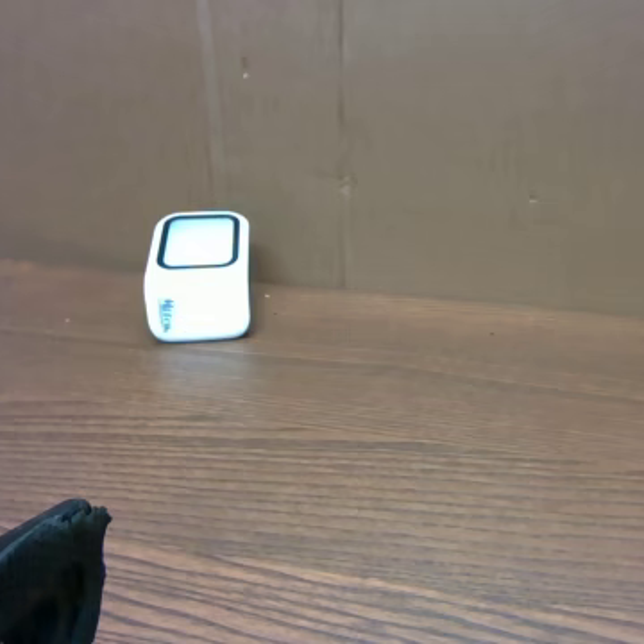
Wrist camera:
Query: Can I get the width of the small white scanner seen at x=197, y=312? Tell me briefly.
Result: The small white scanner seen at x=197, y=312 has a width of 0.088 m.
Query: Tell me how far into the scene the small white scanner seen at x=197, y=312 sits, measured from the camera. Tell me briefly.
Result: The distance between the lens and the small white scanner seen at x=197, y=312 is 0.516 m.
